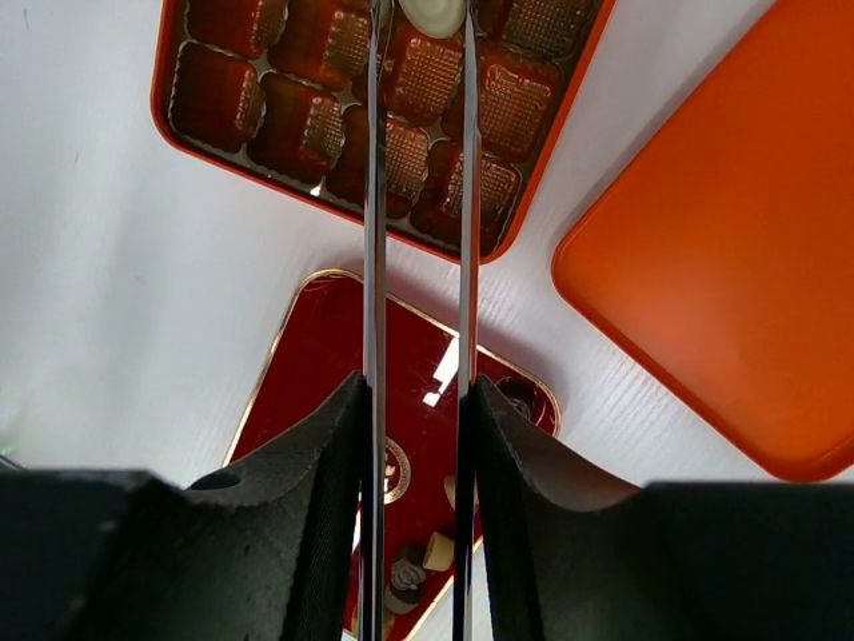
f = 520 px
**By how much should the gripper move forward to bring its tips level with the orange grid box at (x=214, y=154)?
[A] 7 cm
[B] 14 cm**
B

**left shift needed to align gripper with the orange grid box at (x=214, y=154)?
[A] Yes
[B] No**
A

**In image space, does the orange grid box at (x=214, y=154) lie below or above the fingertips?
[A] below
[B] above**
B

